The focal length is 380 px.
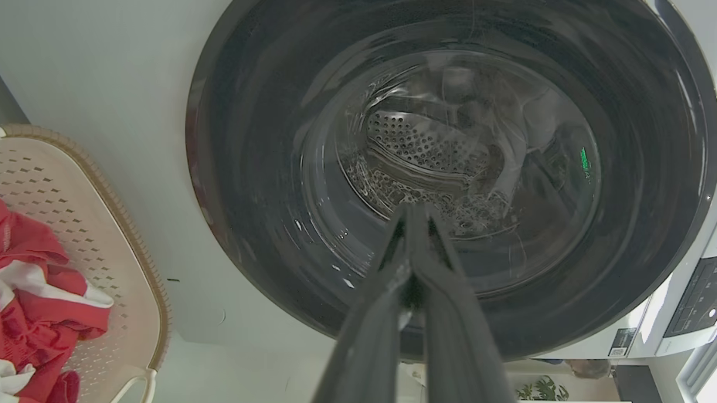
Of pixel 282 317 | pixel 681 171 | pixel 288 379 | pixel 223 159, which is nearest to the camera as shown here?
pixel 681 171

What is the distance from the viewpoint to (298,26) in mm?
304

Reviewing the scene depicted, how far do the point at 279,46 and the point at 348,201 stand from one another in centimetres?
19.0

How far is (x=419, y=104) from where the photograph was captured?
14.71 inches

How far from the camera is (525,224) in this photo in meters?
0.404

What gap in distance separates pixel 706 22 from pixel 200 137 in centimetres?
43.7

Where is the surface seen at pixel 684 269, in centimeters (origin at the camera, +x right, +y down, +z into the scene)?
(38.1, 8.0, 39.0)

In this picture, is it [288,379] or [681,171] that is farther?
[288,379]

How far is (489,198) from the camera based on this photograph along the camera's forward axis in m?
0.412

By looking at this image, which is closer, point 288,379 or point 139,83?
point 139,83

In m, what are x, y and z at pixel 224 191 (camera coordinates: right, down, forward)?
(-0.134, -0.010, 0.400)

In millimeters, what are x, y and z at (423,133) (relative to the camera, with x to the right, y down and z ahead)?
(69, -71, 394)

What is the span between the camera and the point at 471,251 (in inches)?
17.65

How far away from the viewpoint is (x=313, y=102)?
0.358 m

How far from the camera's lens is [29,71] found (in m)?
0.404

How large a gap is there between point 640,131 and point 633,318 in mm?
300

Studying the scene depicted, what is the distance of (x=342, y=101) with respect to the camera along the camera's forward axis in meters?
0.367

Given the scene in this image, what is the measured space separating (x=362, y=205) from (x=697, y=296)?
442 mm

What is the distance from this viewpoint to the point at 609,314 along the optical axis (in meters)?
0.375

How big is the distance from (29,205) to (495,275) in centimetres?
50.1

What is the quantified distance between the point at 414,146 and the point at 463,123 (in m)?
0.060

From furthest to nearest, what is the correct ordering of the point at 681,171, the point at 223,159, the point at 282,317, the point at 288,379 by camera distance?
1. the point at 288,379
2. the point at 282,317
3. the point at 223,159
4. the point at 681,171
